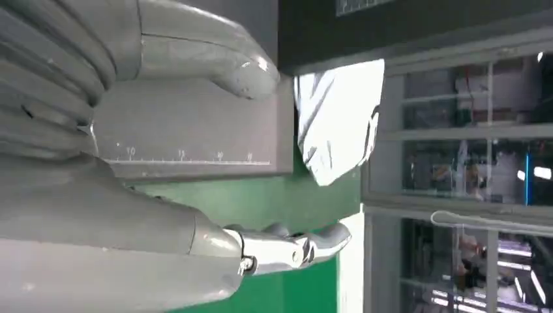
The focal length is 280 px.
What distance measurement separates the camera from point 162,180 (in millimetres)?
264

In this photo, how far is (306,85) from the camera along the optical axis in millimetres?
437

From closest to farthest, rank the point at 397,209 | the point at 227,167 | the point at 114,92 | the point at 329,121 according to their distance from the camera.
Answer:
the point at 114,92 → the point at 227,167 → the point at 329,121 → the point at 397,209

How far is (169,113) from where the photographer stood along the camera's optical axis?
0.264 meters

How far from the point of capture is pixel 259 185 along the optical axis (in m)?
0.421

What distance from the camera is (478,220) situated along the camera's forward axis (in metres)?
1.873

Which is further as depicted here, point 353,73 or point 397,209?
point 397,209

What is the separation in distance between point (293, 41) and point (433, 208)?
2127 mm

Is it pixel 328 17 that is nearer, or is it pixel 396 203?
pixel 328 17

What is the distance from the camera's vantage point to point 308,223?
1.747 ft

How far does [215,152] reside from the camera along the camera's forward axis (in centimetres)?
30.9

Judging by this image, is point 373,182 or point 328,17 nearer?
point 328,17

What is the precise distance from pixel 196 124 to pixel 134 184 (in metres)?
0.083

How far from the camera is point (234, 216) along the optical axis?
1.248ft

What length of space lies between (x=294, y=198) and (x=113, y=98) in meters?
0.335

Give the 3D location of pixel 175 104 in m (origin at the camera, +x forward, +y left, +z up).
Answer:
(0.269, 0.097, 0.052)

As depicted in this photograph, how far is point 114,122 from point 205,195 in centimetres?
14.5

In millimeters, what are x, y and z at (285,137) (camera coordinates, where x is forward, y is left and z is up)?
(410, -11, 31)

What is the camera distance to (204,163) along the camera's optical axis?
298 mm

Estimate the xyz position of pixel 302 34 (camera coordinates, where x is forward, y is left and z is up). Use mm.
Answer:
(367, -32, 163)

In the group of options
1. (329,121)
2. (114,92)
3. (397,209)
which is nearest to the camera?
(114,92)

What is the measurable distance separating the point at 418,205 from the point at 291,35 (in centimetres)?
214.6

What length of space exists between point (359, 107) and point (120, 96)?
408 mm
